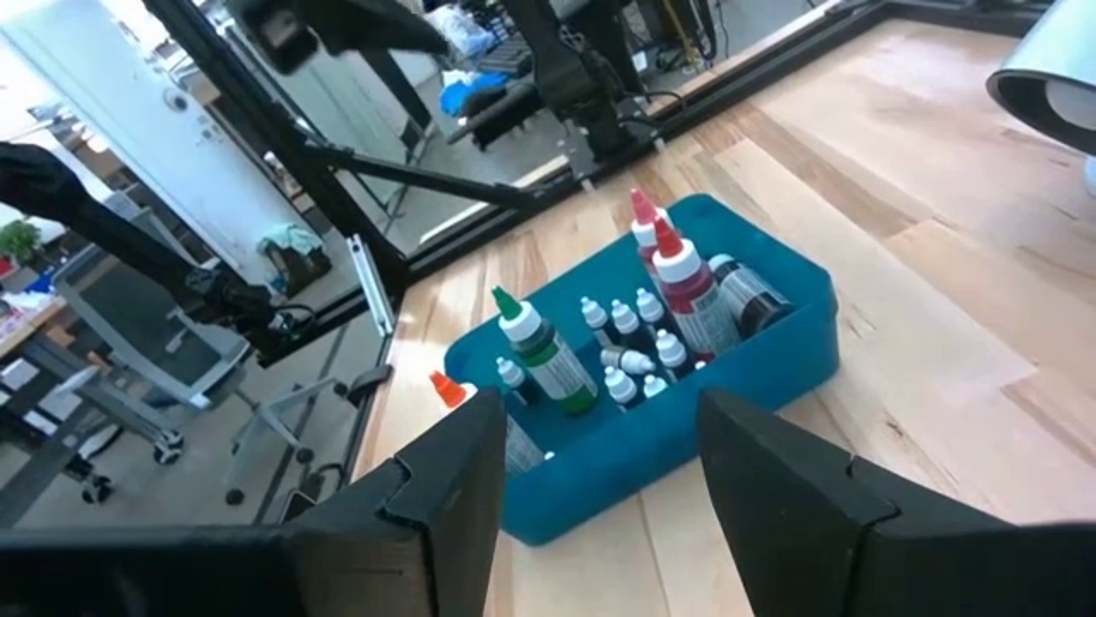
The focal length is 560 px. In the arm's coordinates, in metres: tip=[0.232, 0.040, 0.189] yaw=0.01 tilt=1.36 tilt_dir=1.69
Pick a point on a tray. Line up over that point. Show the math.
Tray: pixel (752, 350)
Spot straight below the gripper: below the picture
Offset right in the picture ~ 0.038 m
Offset up in the picture ~ 0.160 m
Picture right, in the arm's axes = (cos(yaw), sin(yaw)) = (cos(0.01), sin(0.01)) = (1.000, 0.010)
Picture up, in the arm's axes = (-sin(yaw), cos(yaw)) = (-0.010, 1.000)
Move = offset right * picture right + offset up * picture up = 0.038 * (1.000, 0.010) + 0.160 * (-0.010, 1.000) = (0.036, 0.160) m
New position = tip + move = (0.232, 0.040) + (0.036, 0.160) = (0.268, 0.200) m
Length of the move = sqrt(0.036**2 + 0.160**2) = 0.164 m
Already lined up (within 0.02 m)? 0.164 >= 0.02, so no
